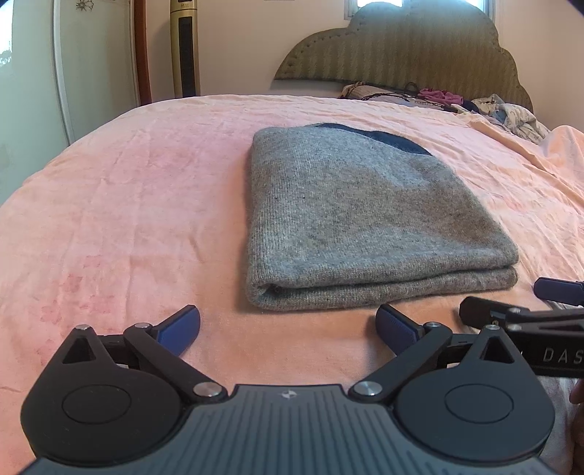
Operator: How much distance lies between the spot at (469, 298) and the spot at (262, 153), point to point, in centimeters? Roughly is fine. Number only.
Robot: 19
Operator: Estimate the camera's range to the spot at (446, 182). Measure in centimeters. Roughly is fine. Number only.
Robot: 19
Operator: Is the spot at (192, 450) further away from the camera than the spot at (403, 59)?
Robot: No.
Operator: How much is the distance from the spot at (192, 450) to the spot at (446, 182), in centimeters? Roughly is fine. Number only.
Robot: 23
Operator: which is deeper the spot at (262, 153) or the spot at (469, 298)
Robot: spot at (262, 153)
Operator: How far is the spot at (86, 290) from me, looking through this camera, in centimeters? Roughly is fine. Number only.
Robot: 14
